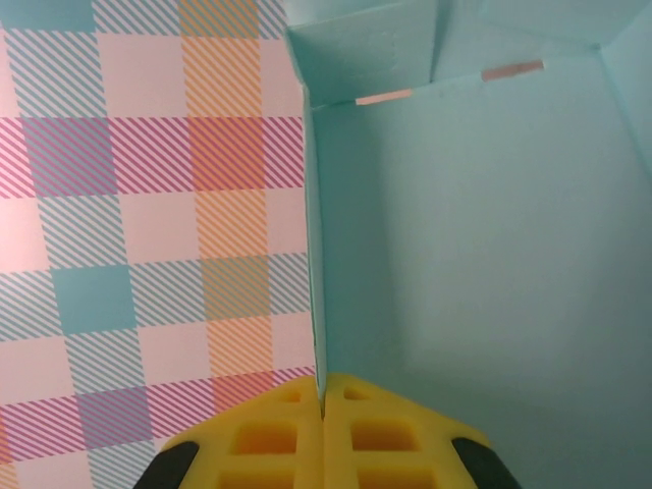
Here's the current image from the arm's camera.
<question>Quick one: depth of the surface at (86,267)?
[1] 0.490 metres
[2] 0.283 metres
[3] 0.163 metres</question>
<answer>1</answer>
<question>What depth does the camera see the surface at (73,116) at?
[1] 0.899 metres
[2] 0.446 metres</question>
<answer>2</answer>
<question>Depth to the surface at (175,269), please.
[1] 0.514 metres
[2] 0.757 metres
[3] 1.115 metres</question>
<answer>1</answer>
